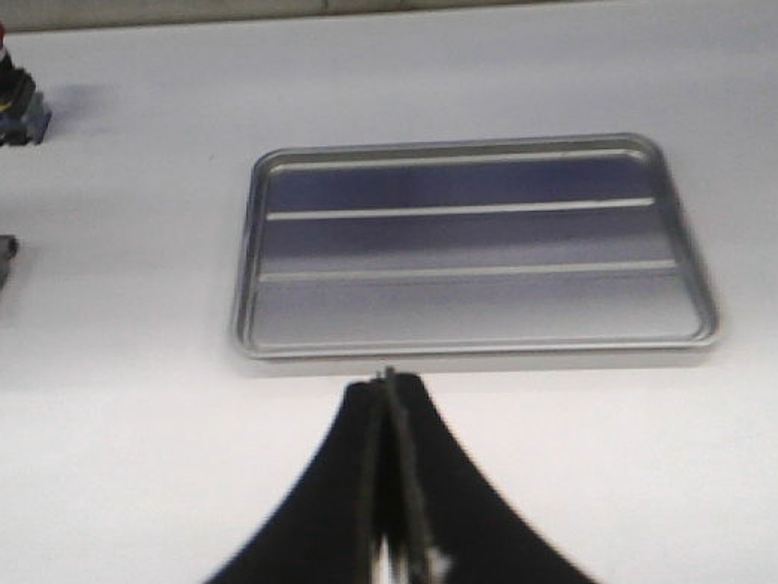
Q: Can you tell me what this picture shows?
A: An empty silver metal tray with two raised ridges lies on a white surface, with a dark gripper in the foreground and parts of dark objects at the left edge.
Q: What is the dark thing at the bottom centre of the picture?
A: It looks like the black gripper that the camera is mounted on.
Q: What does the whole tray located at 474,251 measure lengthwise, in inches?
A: 9.2
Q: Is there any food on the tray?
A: No, it's empty.
